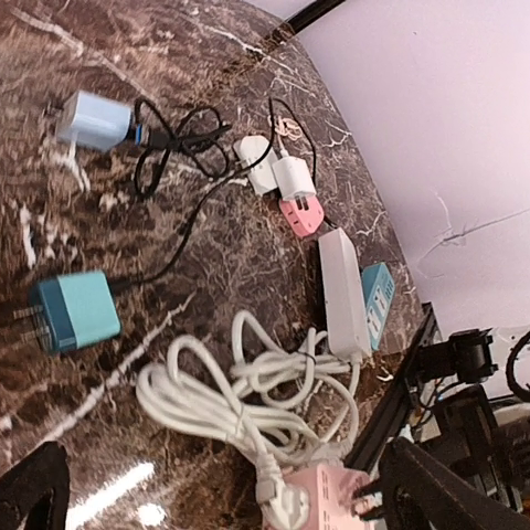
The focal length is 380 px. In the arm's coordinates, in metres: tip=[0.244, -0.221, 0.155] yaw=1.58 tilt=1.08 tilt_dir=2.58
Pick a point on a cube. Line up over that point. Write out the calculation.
Cube: pixel (325, 491)
Going straight down, the gripper lands at: (47, 436)
Gap right in the picture ≈ 0.157 m
Gap up in the picture ≈ -0.038 m
Picture right, in the arm's axes = (cos(yaw), sin(yaw)) = (cos(1.58), sin(1.58)) = (-0.009, 1.000)
Picture up, in the arm's axes = (-sin(yaw), cos(yaw)) = (-1.000, -0.009)
Move = gap right × picture right + gap up × picture up = 0.157 × (-0.009, 1.000) + (-0.038) × (-1.000, -0.009) = (0.037, 0.157) m
New position = tip + move = (0.244, -0.221) + (0.037, 0.157) = (0.281, -0.064) m
Distance to move = √(0.037² + 0.157²) = 0.161 m
Lined up to begin with (within 0.02 m)? 0.161 ≥ 0.02, so no
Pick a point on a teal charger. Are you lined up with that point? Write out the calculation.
Teal charger: pixel (76, 311)
Going straight down, the gripper lands at: (47, 436)
Gap right in the picture ≈ 0.002 m
Gap up in the picture ≈ 0.072 m
Picture right, in the arm's axes = (cos(yaw), sin(yaw)) = (cos(1.58), sin(1.58)) = (-0.009, 1.000)
Picture up, in the arm's axes = (-sin(yaw), cos(yaw)) = (-1.000, -0.009)
Move = gap right × picture right + gap up × picture up = 0.002 × (-0.009, 1.000) + 0.072 × (-1.000, -0.009) = (-0.072, 0.001) m
New position = tip + move = (0.244, -0.221) + (-0.072, 0.001) = (0.172, -0.220) m
Distance to move = √((-0.072)² + 0.001²) = 0.072 m
Lined up (within 0.02 m)? 0.072 ≥ 0.02, so no
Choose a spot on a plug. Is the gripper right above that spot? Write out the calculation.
Plug: pixel (285, 506)
Going straight down, the gripper lands at: (47, 436)
Gap right in the picture ≈ 0.133 m
Gap up in the picture ≈ -0.045 m
Picture right, in the arm's axes = (cos(yaw), sin(yaw)) = (cos(1.58), sin(1.58)) = (-0.009, 1.000)
Picture up, in the arm's axes = (-sin(yaw), cos(yaw)) = (-1.000, -0.009)
Move = gap right × picture right + gap up × picture up = 0.133 × (-0.009, 1.000) + (-0.045) × (-1.000, -0.009) = (0.044, 0.133) m
New position = tip + move = (0.244, -0.221) + (0.044, 0.133) = (0.288, -0.088) m
Distance to move = √(0.044² + 0.133²) = 0.140 m
Lined up (within 0.02 m)? 0.140 ≥ 0.02, so no
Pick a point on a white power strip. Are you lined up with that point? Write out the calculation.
White power strip: pixel (343, 289)
Going straight down, the gripper lands at: (47, 436)
Gap right in the picture ≈ 0.263 m
Gap up in the picture ≈ 0.143 m
Picture right, in the arm's axes = (cos(yaw), sin(yaw)) = (cos(1.58), sin(1.58)) = (-0.009, 1.000)
Picture up, in the arm's axes = (-sin(yaw), cos(yaw)) = (-1.000, -0.009)
Move = gap right × picture right + gap up × picture up = 0.263 × (-0.009, 1.000) + 0.143 × (-1.000, -0.009) = (-0.145, 0.262) m
New position = tip + move = (0.244, -0.221) + (-0.145, 0.262) = (0.099, 0.041) m
Distance to move = √((-0.145)² + 0.262²) = 0.299 m
Lined up (within 0.02 m)? 0.299 ≥ 0.02, so no
